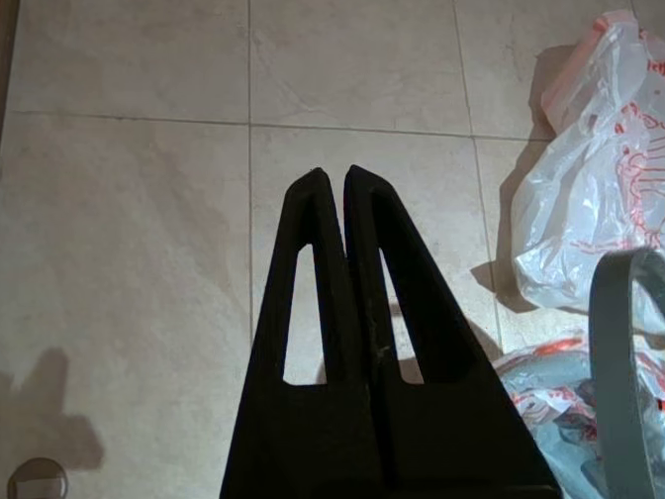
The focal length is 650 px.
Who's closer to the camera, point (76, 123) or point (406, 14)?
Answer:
point (76, 123)
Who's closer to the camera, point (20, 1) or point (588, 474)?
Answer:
point (588, 474)
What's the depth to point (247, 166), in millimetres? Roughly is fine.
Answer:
831
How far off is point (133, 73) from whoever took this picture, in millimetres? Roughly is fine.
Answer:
834
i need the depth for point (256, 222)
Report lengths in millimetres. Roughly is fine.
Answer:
808
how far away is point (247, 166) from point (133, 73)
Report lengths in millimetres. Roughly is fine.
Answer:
202
